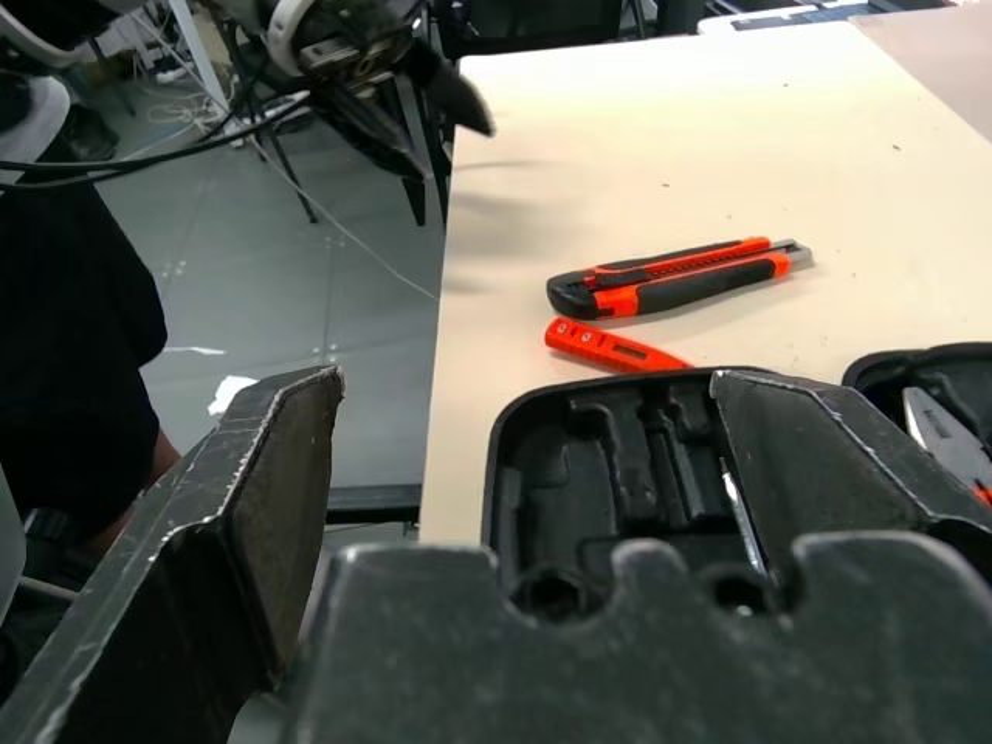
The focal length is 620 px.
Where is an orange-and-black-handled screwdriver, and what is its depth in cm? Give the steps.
Pixel: (673, 279)
Edge pixels: (553, 302), (812, 254)
Size in the image = √((812 - 553)² + (302 - 254)²) = 263 px
True size ≈ 15.2 cm
Distance = focal length · true size / size in the image = 620 · 15.2 / 263 = 35.8 cm
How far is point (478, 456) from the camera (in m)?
0.283
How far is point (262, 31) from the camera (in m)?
0.317
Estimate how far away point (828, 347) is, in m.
0.303
